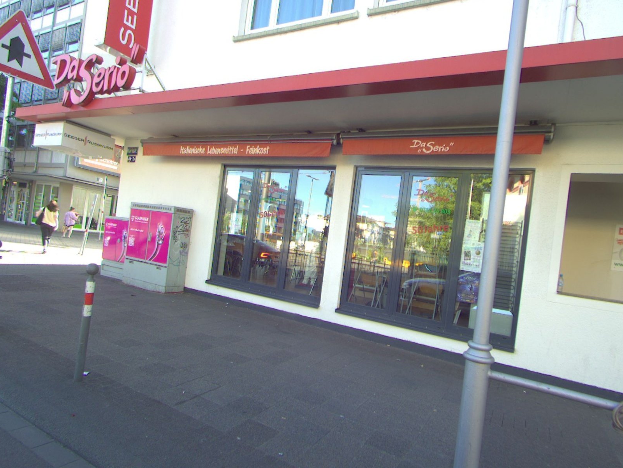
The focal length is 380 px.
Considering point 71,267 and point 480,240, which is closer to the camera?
point 480,240

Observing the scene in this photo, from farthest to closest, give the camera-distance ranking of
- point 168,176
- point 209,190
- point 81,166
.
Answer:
point 81,166
point 168,176
point 209,190

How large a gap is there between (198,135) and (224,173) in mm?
1009

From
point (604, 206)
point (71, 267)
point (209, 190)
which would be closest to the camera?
point (604, 206)

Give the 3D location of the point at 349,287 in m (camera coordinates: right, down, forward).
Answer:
(0.65, 0.87, 6.45)

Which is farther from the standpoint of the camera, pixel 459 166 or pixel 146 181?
pixel 146 181

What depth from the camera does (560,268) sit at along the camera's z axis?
4864 mm

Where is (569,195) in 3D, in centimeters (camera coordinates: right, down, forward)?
(329, -47, 486)

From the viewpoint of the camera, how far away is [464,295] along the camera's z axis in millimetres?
5509

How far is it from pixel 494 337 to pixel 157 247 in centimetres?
643

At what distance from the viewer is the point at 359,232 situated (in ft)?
21.9

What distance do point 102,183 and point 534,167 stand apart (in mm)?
27781

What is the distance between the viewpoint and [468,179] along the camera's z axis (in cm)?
560

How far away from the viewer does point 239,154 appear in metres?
7.22

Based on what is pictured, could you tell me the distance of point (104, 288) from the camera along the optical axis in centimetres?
782

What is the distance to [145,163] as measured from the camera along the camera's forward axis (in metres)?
9.22

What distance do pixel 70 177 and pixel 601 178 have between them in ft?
91.2

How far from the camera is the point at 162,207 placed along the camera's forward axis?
26.2 feet

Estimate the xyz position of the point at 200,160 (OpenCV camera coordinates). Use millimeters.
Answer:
(-2375, -1494, 8303)

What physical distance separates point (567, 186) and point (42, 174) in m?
25.7

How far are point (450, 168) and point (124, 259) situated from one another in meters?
7.14

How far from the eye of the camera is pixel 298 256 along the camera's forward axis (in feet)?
35.3

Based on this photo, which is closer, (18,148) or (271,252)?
(271,252)
